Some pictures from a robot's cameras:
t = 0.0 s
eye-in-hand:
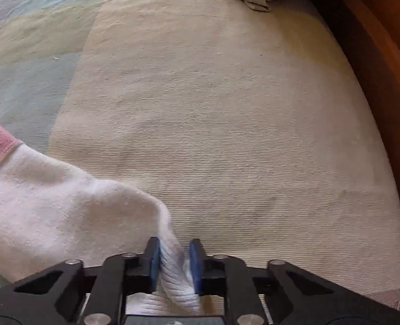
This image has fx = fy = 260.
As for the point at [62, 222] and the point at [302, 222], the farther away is the point at [302, 222].
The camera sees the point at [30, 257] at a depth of 12.2 centimeters.
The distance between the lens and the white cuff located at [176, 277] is 12.9 centimeters.
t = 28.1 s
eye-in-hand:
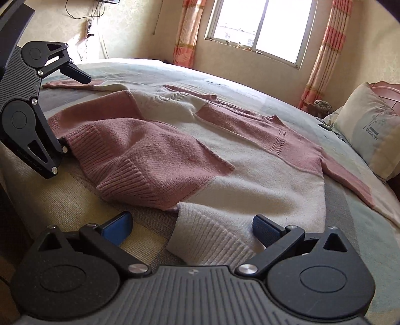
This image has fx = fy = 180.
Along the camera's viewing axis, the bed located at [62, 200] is 13.7 centimeters out.
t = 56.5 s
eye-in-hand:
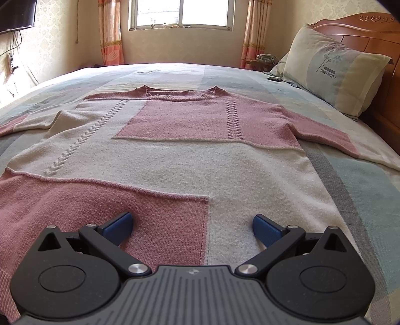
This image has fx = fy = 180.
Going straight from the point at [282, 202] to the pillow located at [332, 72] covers 75.8 centimeters.
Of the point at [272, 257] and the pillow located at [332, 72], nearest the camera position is the point at [272, 257].
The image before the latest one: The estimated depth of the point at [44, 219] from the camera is 11.8 centimeters.
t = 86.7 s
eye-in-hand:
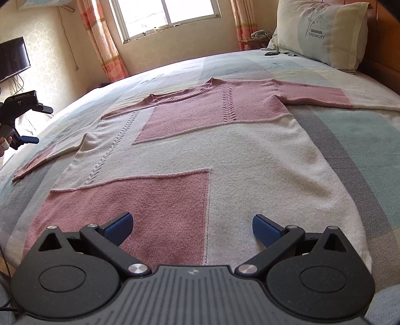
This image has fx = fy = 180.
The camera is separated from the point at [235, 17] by 160.2 centimeters.
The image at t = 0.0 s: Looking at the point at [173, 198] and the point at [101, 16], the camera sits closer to the point at [173, 198].
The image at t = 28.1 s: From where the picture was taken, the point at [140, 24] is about 182.5 centimeters away.
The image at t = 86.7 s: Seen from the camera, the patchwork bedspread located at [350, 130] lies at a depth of 20.7 centimeters.
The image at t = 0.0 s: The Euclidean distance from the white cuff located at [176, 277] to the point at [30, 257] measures 8.9 centimeters.
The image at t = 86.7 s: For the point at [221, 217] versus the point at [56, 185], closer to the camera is the point at [221, 217].
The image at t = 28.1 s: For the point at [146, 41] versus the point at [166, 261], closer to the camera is the point at [166, 261].
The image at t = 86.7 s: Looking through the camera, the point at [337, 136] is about 20.7 centimeters away.
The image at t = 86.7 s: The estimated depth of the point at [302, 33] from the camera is 56.9 centimeters.
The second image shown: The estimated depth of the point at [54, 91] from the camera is 36.5 centimeters.
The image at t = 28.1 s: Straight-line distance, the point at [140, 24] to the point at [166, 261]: 272.6 centimeters.
